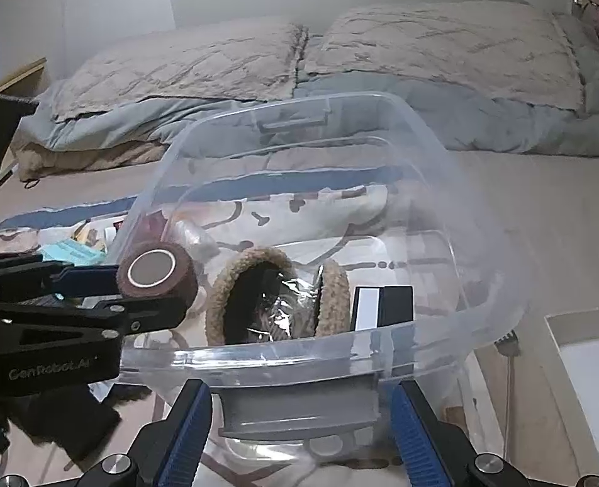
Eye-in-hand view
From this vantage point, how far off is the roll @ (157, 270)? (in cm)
Approximately 20.6 centimetres.

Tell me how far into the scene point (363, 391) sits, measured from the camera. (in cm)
Approximately 18.3 centimetres.

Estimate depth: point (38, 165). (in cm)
Approximately 90.2 centimetres.

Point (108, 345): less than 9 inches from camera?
Yes.

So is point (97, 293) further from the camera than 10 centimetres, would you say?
Yes.

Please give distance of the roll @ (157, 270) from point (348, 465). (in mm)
Approximately 234 millimetres.

